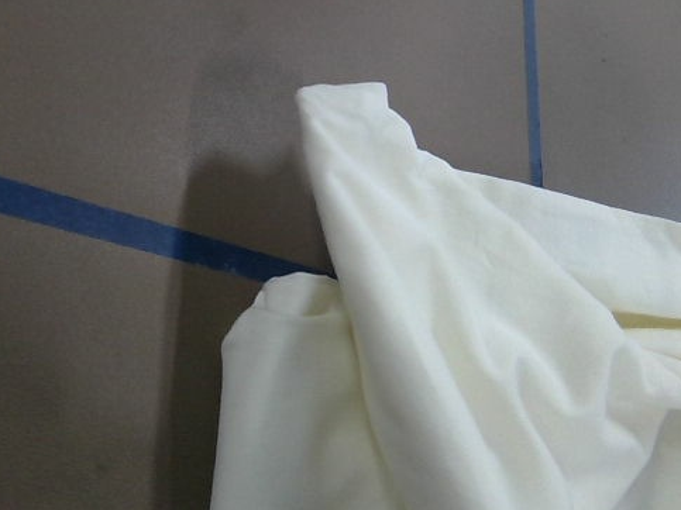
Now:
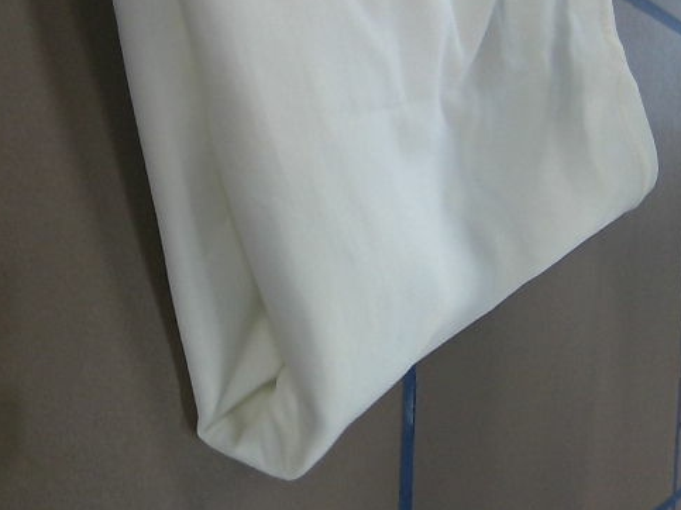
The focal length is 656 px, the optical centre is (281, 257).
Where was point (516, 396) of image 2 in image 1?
out of view
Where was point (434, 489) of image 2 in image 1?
out of view
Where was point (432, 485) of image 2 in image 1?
out of view
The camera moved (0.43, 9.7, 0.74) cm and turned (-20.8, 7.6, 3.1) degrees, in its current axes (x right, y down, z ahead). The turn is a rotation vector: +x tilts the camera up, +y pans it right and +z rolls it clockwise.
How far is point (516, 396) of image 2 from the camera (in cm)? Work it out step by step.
In image 1: out of view, so can't triangulate
Estimated depth ≈ 37.5 cm
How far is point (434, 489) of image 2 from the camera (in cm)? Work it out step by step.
In image 1: out of view, so can't triangulate
Estimated depth ≈ 32.4 cm
